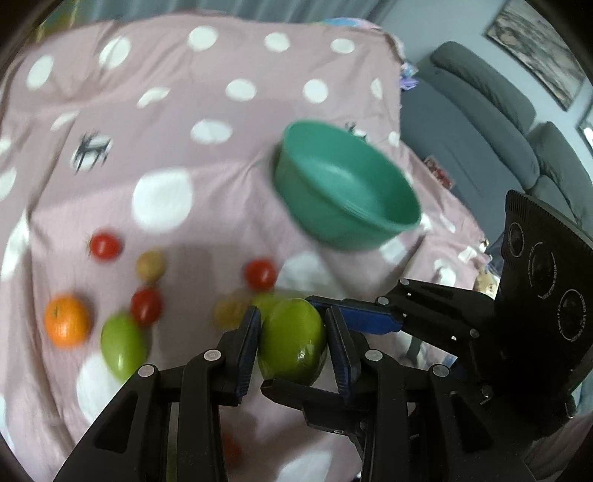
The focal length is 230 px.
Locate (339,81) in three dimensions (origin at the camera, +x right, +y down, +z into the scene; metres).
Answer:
(0.122, -0.469, 0.486)

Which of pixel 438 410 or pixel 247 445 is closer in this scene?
pixel 438 410

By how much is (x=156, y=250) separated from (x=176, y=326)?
0.076m

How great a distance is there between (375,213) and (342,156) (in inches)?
4.31

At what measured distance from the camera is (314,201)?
0.708 feet

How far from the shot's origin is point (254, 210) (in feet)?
0.778

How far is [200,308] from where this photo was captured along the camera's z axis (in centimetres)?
18.0

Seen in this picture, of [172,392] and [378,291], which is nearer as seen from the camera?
[172,392]

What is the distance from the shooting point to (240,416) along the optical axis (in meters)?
0.141

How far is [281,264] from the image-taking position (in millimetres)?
215

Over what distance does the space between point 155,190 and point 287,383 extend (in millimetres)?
219

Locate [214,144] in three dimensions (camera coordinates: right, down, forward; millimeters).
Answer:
(-121, -163, 302)

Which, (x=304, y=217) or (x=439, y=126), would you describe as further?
(x=439, y=126)

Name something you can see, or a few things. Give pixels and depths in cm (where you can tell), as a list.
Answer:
- sofa (482, 122)
- orange (67, 320)
- pink bedspread (230, 156)
- teal-green bowl (345, 185): 36.3 cm

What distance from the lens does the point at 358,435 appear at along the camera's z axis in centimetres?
6.3

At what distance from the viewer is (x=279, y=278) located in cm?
21.3

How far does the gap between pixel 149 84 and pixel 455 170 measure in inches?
34.76

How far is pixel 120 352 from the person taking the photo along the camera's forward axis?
0.359 ft
